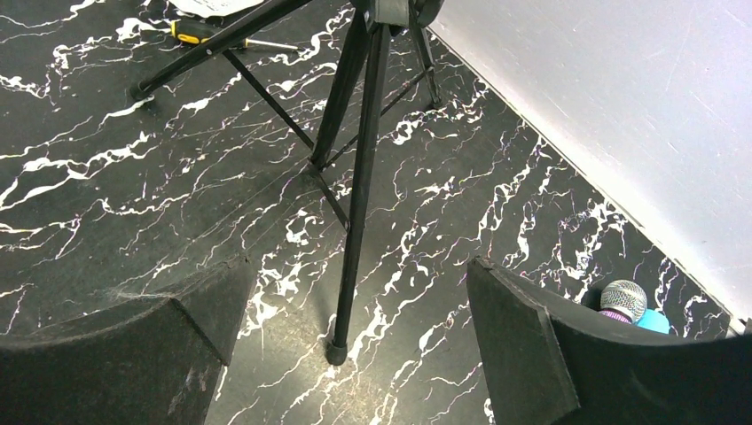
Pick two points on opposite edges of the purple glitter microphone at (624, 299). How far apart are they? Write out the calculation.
Physical size ~ 4.5 cm
Opposite edges: (618, 312), (633, 281)
Size in pixels = sqrt((633 - 618)**2 + (312 - 281)**2) = 34 px
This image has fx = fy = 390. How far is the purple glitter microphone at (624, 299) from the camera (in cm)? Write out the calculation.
Depth = focal length * physical size / size in pixels = 390 * 4.5 / 34 = 51.6 cm
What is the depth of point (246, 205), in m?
0.417
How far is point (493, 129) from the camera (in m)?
0.566
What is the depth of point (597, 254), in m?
0.539
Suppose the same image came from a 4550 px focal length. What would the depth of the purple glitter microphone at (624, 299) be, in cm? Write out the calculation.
Depth = focal length * physical size / size in pixels = 4550 * 4.5 / 34 = 602.2 cm
